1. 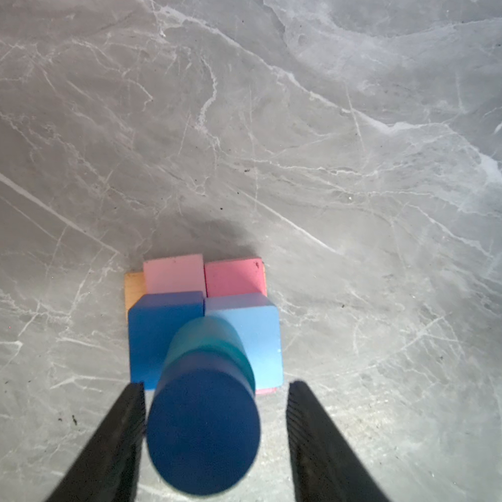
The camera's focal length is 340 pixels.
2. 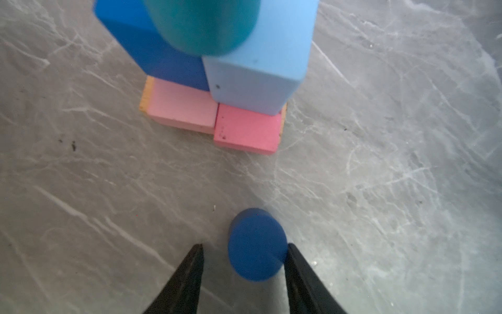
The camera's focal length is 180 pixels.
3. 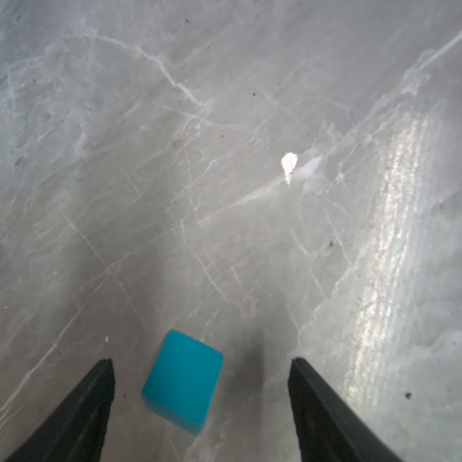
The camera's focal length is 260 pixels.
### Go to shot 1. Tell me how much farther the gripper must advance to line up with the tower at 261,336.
Roughly 1.5 in.

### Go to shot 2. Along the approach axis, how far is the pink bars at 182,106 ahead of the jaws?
Roughly 0.6 in.

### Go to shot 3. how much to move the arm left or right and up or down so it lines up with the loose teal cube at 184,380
0.3 in left and 0.9 in down, roughly.

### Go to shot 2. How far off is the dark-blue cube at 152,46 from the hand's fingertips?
The dark-blue cube at 152,46 is 3.7 in away.

